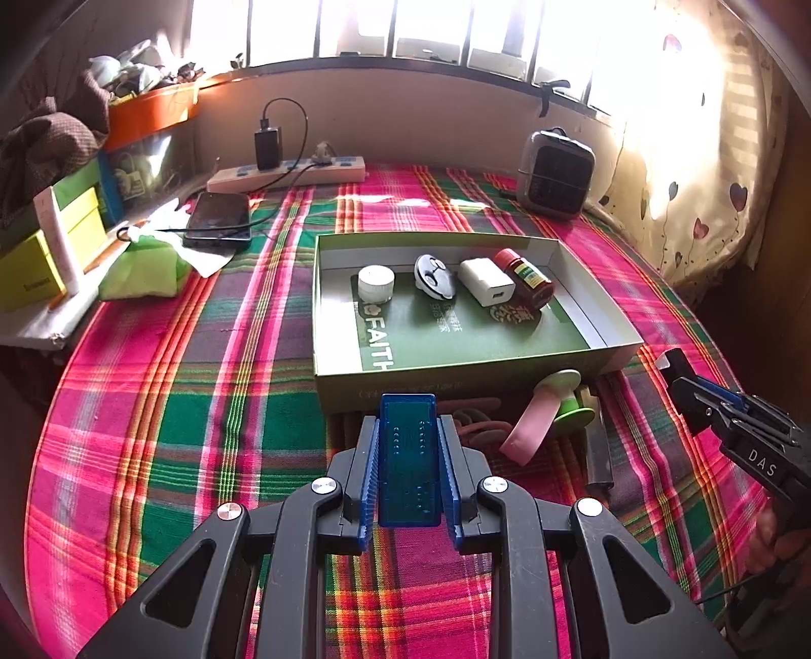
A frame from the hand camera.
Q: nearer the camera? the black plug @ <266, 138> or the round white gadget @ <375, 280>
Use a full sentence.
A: Between the round white gadget @ <375, 280> and the black plug @ <266, 138>, the nearer to the camera turns out to be the round white gadget.
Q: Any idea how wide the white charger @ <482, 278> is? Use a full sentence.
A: A grasp on the white charger @ <482, 278> requires a jaw opening of about 47 millimeters.
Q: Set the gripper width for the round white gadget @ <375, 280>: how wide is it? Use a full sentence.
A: The true width of the round white gadget @ <375, 280> is 26 millimeters.
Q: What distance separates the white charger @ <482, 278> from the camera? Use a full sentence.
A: Looking through the camera, the white charger @ <482, 278> is about 239 millimeters away.
